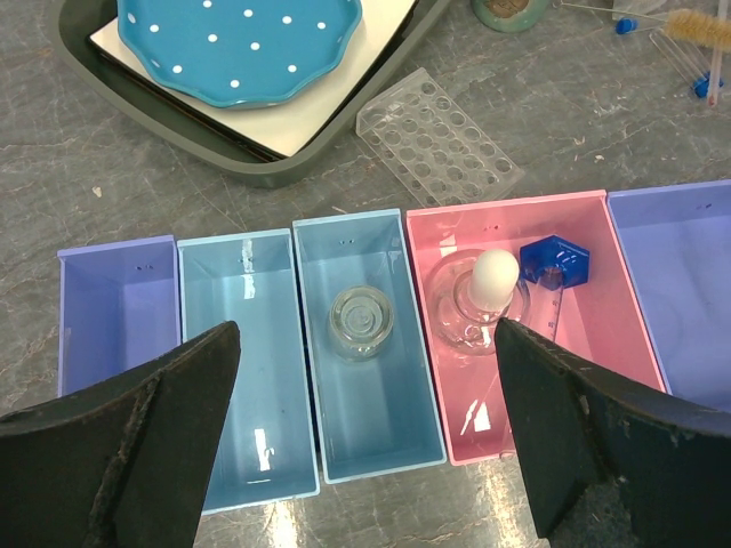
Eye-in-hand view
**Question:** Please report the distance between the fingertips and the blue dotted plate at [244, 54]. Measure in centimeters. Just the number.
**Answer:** 31.5

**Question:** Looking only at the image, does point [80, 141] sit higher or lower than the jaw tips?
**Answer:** higher

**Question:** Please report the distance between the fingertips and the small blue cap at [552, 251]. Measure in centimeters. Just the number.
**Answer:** 23.7

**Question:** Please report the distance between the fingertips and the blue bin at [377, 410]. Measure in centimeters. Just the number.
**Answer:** 20.9

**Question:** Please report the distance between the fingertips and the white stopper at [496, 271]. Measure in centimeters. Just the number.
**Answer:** 13.6

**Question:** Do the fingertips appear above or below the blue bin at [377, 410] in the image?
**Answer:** above

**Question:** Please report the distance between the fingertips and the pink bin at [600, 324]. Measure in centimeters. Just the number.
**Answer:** 26.8

